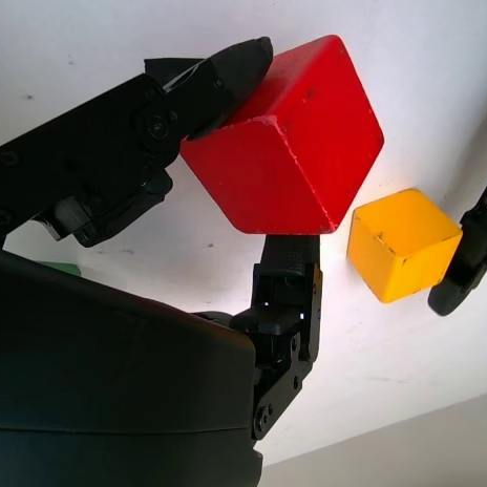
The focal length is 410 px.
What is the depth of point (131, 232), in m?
0.222
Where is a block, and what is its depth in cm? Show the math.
Location: (403, 242)
Opposite edges: (352, 263), (455, 223)
Size in the image = √((455 - 352)² + (263 - 223)²) = 110 px
Physical size ≈ 6.9 cm
Depth = focal length × physical size / size in the image = 410 × 6.9 / 110 = 25.7 cm
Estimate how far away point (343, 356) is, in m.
0.442
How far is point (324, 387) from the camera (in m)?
0.490
